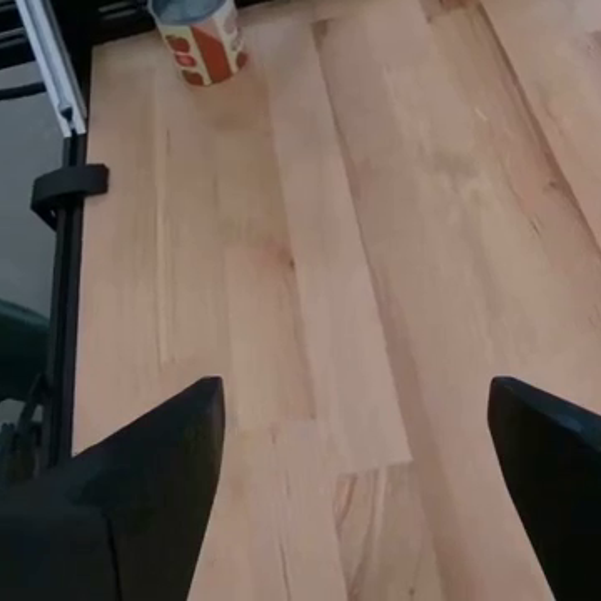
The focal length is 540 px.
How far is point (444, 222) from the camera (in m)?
0.35
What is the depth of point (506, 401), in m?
0.10
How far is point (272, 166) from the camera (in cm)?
39.6
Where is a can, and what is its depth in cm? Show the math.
Location: (189, 40)
Edge pixels: (167, 45), (237, 30)
Size in pixels = √((237 − 167)² + (45 − 30)²) = 72 px
True size ≈ 5.7 cm
Distance from the camera = focal length × true size / size in pixels = 540 × 5.7 / 72 = 42.8 cm
